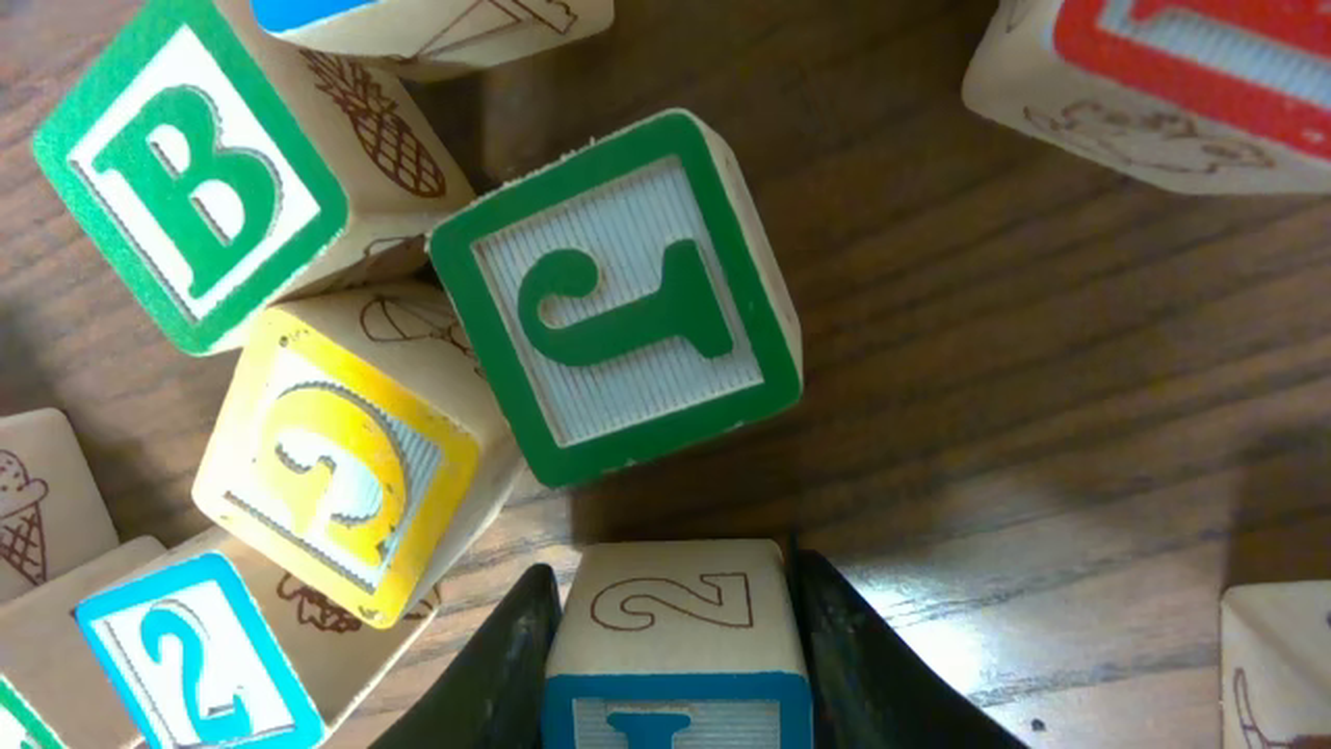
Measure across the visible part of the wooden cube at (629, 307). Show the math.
Actual span ≈ 3.0 cm
Edge pixels: (562, 163), (692, 442)
Apparent span = sqrt((692 - 562)^2 + (442 - 163)^2) = 308 px
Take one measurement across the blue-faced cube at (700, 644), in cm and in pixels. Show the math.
Actual span ≈ 2.9 cm
Edge pixels: (554, 644), (799, 644)
Apparent span = 799 - 554 = 245 px
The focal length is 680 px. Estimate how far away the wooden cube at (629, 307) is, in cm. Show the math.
Depth = focal length * actual span / apparent span = 680 * 3.0 / 308 = 6.6 cm
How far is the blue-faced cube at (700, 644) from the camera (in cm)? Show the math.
Depth = focal length * actual span / apparent span = 680 * 2.9 / 245 = 8.0 cm
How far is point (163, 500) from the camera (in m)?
0.122
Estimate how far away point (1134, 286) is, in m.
0.083
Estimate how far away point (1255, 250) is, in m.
0.080
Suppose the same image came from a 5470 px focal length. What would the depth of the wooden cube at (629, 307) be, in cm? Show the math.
Depth = focal length * actual span / apparent span = 5470 * 3.0 / 308 = 53.3 cm
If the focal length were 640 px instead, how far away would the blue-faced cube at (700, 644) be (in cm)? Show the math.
Depth = focal length * actual span / apparent span = 640 * 2.9 / 245 = 7.6 cm
